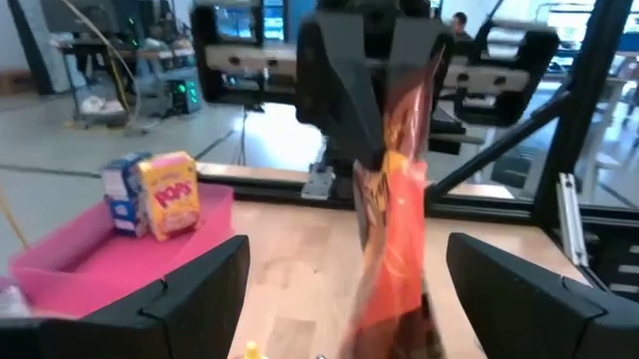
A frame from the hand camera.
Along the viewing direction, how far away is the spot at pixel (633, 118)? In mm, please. 4009 mm
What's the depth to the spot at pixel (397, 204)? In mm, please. 92 mm
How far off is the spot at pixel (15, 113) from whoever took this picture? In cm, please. 449.5 cm
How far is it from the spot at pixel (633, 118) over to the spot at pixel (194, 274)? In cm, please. 543.0 cm
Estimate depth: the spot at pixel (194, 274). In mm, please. 76 mm
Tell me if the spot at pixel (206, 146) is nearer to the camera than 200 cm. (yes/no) no
